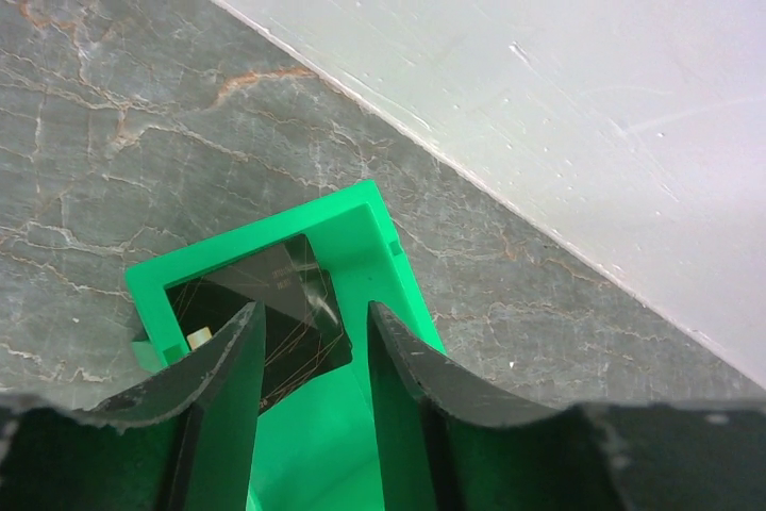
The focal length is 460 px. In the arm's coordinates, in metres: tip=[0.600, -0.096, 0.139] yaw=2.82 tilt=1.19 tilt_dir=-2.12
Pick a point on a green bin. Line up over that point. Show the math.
Green bin: pixel (365, 229)
Spot straight below the gripper: (214, 339)
Error right in the picture ~ 0.049 m
Error up in the picture ~ 0.048 m
Picture right, in the arm's axes = (cos(yaw), sin(yaw)) = (cos(2.82), sin(2.82)) = (-0.949, 0.316)
Picture up, in the arm's axes = (-sin(yaw), cos(yaw)) = (-0.316, -0.949)
Move = error right * picture right + error up * picture up = 0.049 * (-0.949, 0.316) + 0.048 * (-0.316, -0.949) = (-0.062, -0.030) m
New position = tip + move = (0.600, -0.096) + (-0.062, -0.030) = (0.538, -0.126) m
Distance to move = sqrt((-0.062)**2 + (-0.030)**2) = 0.069 m
Lined up before the move (within 0.02 m)? 0.069 >= 0.02, so no
